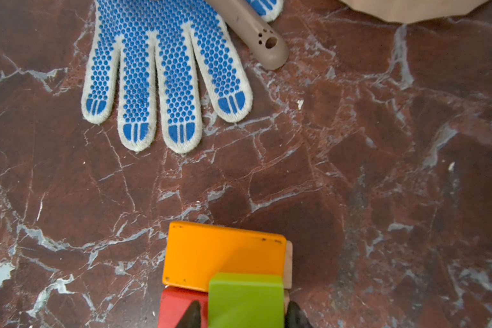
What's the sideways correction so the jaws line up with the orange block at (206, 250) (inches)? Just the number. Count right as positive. -0.6
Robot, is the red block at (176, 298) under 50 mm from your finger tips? yes
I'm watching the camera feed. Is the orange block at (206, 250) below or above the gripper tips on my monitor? above
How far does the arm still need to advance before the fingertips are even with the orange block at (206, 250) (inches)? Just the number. 0.8
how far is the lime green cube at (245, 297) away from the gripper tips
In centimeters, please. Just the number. 1.3
